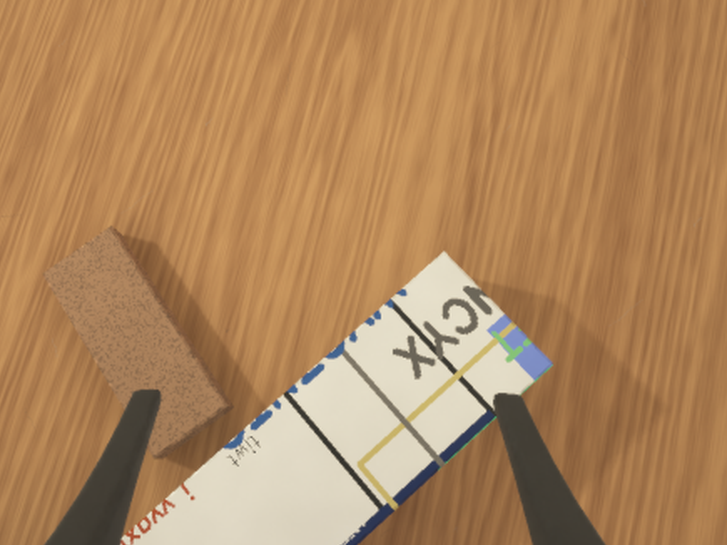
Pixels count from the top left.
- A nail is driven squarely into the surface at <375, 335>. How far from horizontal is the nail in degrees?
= 90
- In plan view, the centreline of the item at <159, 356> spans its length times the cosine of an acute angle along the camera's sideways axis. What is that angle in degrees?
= 54
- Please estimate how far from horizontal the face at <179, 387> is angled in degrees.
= 0
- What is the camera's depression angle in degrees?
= 78
